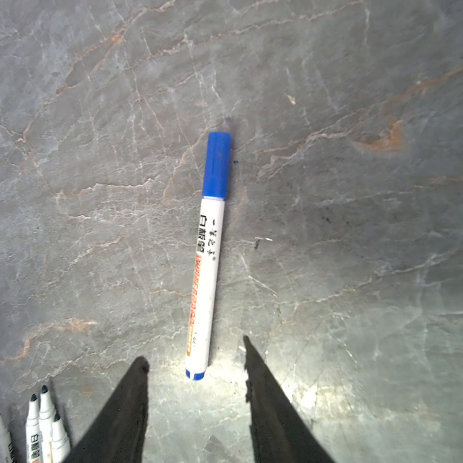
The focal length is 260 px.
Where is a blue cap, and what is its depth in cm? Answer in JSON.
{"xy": [220, 139], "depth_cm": 14.3}
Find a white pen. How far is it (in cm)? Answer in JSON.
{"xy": [32, 420], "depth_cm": 23.3}
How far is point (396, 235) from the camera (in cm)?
12.1
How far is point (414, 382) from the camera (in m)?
0.120
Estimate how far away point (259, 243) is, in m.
0.147
